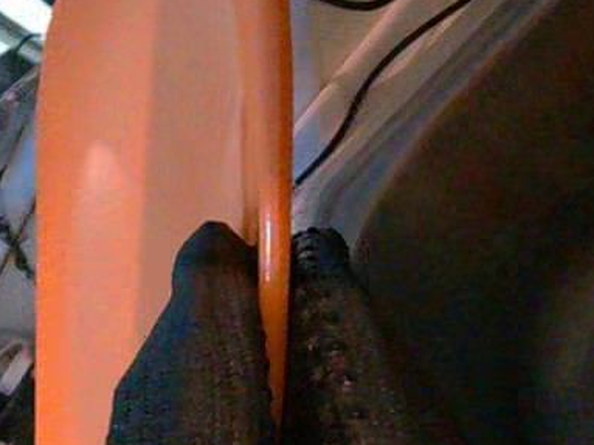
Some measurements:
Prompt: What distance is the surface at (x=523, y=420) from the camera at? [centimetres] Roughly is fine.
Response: Somewhere near 38 cm.

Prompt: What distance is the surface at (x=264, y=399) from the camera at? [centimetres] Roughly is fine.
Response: Somewhere near 6 cm.

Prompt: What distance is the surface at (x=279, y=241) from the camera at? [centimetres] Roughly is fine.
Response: Somewhere near 8 cm.

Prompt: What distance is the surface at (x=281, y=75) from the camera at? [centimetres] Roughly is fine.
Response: Somewhere near 8 cm.

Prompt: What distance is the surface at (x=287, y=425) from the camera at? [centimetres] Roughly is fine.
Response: Somewhere near 7 cm.

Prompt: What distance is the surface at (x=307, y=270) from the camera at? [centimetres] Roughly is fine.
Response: Somewhere near 8 cm.

